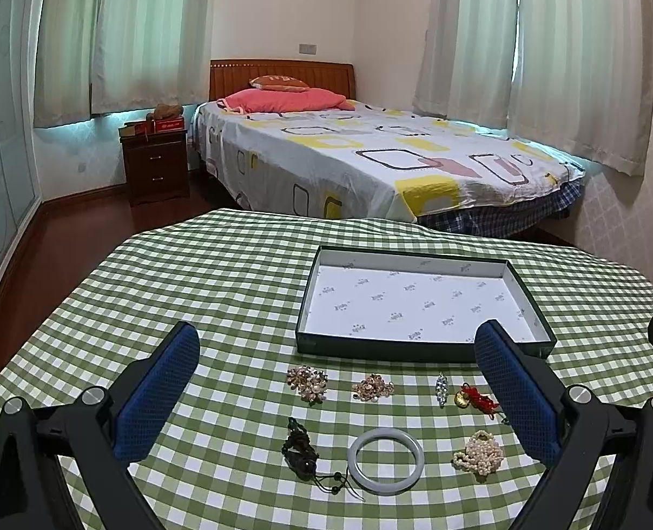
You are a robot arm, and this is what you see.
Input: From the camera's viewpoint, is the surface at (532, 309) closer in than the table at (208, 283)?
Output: Yes.
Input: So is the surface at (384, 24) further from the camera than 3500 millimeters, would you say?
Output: No.
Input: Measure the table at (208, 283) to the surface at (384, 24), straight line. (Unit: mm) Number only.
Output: 2800
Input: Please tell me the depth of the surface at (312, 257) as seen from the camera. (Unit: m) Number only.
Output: 0.579
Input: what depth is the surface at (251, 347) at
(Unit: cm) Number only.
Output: 39.0
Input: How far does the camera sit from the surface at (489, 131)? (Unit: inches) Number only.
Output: 71.1
